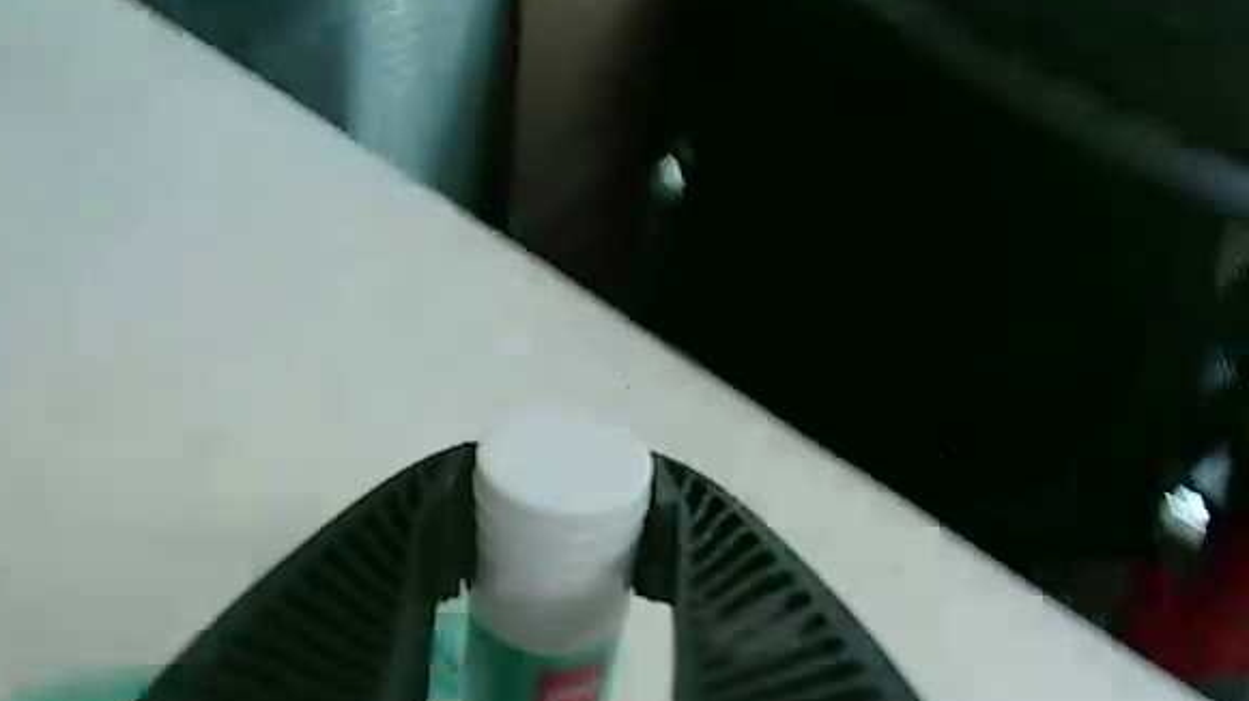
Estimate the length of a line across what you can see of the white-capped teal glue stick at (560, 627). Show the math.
Real span: about 2.1 cm
Edges: (469, 623), (619, 631)
Apparent span = sqrt((619 - 469)^2 + (631 - 623)^2) = 150 px
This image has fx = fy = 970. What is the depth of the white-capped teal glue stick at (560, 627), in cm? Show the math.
Distance = focal length * real span / apparent span = 970 * 2.1 / 150 = 13.6 cm
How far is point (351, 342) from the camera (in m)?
0.493
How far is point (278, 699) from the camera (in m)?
0.087
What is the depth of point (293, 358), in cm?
47.8
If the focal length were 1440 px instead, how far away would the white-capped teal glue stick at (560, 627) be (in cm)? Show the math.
Distance = focal length * real span / apparent span = 1440 * 2.1 / 150 = 20.2 cm
